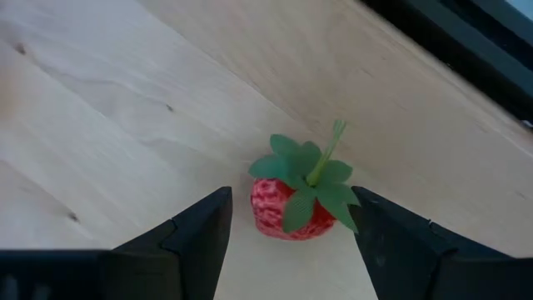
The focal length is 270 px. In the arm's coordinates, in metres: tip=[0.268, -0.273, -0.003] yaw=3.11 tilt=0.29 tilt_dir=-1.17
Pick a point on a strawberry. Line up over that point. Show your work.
Strawberry: at (291, 204)
Spot straight below the gripper: (293, 199)
Gap right in the picture ≈ -0.001 m
Gap up in the picture ≈ 0.002 m
Picture right, in the arm's axes = (cos(yaw), sin(yaw)) = (cos(3.11), sin(3.11)) = (-1.000, 0.032)
Picture up, in the arm's axes = (-sin(yaw), cos(yaw)) = (-0.032, -1.000)
Move = gap right × picture right + gap up × picture up = -0.001 × (-1.000, 0.032) + 0.002 × (-0.032, -1.000) = (0.001, -0.002) m
New position = tip + move = (0.268, -0.273) + (0.001, -0.002) = (0.269, -0.275) m
Length of the move = √(0.001² + (-0.002)²) = 0.002 m
Lined up before moving (within 0.02 m)? 0.002 < 0.02, so yes
